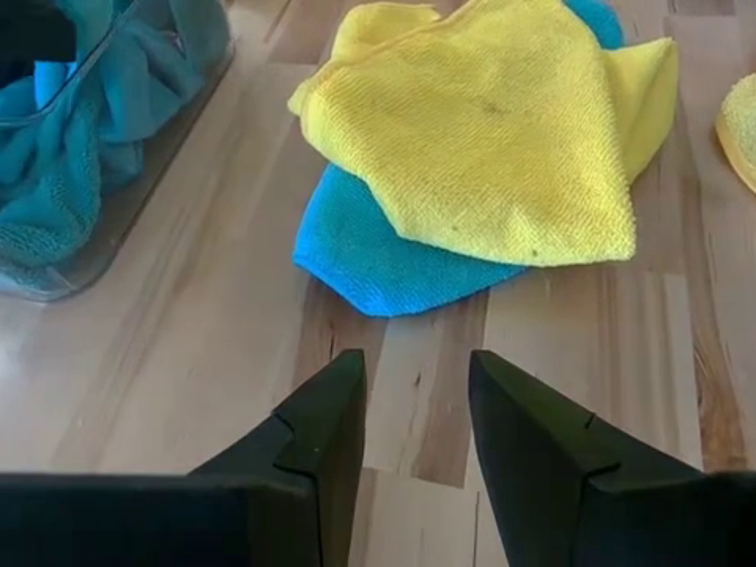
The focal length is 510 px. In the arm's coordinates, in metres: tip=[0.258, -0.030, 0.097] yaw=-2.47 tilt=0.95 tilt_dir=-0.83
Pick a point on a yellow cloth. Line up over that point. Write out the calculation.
Yellow cloth: pixel (496, 125)
Spot straight below the gripper: (432, 491)
Gap right in the image ≈ 0.040 m
Gap up in the image ≈ 0.152 m
Image right, in the arm's axes = (cos(yaw), sin(yaw)) = (cos(-2.47), sin(-2.47)) = (-0.783, -0.622)
Image up, in the arm's axes = (-sin(yaw), cos(yaw)) = (0.622, -0.783)
Move = gap right * image right + gap up * image up = 0.040 * (-0.783, -0.622) + 0.152 * (0.622, -0.783) = (0.063, -0.144) m
Target = tip + move = (0.258, -0.030) + (0.063, -0.144) = (0.321, -0.174) m
Distance to move = sqrt(0.063^2 + (-0.144)^2) = 0.157 m
Lined up before the move (within 0.02 m)? 0.157 >= 0.02, so no
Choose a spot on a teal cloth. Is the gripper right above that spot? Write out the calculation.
Teal cloth: pixel (396, 276)
Spot straight below the gripper: (432, 491)
Gap right in the image ≈ -0.010 m
Gap up in the image ≈ 0.085 m
Image right, in the arm's axes = (cos(yaw), sin(yaw)) = (cos(-2.47), sin(-2.47)) = (-0.783, -0.622)
Image up, in the arm's axes = (-sin(yaw), cos(yaw)) = (0.622, -0.783)
Move = gap right * image right + gap up * image up = -0.010 * (-0.783, -0.622) + 0.085 * (0.622, -0.783) = (0.061, -0.060) m
Target = tip + move = (0.258, -0.030) + (0.061, -0.060) = (0.319, -0.090) m
Distance to move = sqrt(0.061^2 + (-0.060)^2) = 0.086 m
Lined up (within 0.02 m)? 0.086 >= 0.02, so no
